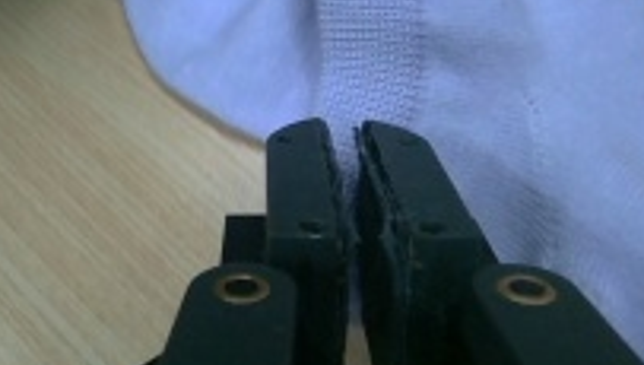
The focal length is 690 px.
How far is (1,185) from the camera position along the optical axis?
12.8 centimetres

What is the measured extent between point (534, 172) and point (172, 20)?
77 millimetres

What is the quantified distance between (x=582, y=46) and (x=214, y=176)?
65 mm

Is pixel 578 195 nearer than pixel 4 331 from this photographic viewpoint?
Yes

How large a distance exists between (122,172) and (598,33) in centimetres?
8.4

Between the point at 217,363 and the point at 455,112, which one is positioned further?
the point at 455,112

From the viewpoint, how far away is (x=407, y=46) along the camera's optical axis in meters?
0.098

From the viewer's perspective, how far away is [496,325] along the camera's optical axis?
0.066 m

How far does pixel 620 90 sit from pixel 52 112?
0.101 m

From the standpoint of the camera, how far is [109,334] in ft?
0.382

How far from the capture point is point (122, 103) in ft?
0.433

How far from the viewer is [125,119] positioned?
0.429 ft

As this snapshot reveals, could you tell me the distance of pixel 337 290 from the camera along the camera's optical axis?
77 mm

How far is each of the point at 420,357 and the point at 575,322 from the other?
0.018 metres

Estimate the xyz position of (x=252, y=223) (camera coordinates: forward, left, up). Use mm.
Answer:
(88, 9, -5)

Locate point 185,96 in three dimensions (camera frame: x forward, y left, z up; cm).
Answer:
(12.9, 2.6, 1.6)

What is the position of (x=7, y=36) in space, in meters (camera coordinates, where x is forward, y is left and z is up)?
(0.140, 0.067, 0.031)

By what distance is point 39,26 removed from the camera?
0.140m

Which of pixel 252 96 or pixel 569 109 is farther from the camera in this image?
pixel 252 96

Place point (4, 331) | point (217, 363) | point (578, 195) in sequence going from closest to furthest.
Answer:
point (217, 363) < point (578, 195) < point (4, 331)

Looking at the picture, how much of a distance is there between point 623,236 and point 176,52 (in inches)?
3.35

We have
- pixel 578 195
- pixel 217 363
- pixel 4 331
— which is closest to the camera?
pixel 217 363

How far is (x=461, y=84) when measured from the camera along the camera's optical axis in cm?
10.0
